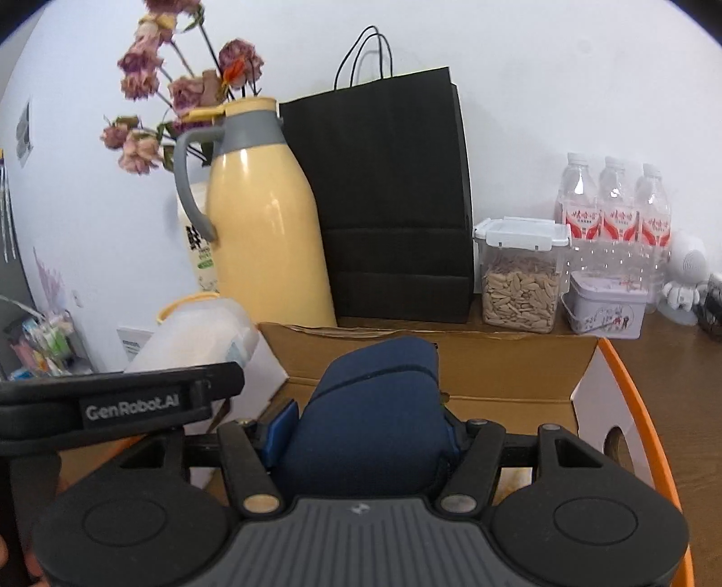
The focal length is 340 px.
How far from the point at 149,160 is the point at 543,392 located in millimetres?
585

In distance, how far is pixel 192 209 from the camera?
29.7 cm

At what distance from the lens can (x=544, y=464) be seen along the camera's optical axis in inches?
2.64

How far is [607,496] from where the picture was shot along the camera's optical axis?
48mm

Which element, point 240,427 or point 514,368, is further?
point 514,368

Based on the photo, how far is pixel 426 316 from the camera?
44.8cm

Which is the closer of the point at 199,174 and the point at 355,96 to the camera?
the point at 355,96

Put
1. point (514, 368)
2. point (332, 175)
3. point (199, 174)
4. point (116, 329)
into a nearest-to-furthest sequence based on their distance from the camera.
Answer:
point (514, 368) < point (332, 175) < point (199, 174) < point (116, 329)

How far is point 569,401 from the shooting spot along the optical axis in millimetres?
256

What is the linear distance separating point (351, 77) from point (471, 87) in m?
0.188

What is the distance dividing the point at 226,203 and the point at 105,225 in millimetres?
877

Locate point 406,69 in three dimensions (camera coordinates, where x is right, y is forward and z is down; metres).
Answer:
(0.068, 0.396, -0.389)

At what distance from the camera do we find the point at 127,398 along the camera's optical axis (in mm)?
77

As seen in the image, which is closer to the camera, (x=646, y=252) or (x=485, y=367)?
(x=485, y=367)

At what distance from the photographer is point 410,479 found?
94mm

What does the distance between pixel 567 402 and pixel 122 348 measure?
4.631ft

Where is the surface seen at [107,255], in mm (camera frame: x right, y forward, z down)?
(-859, 878, -239)

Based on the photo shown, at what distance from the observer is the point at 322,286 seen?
402 millimetres

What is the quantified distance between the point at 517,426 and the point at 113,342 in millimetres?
1433

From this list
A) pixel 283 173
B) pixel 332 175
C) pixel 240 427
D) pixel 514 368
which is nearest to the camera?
pixel 240 427

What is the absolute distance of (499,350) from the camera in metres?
0.259

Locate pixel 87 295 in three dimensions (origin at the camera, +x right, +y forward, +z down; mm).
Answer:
(-1156, 1061, -131)

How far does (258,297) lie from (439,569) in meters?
0.353
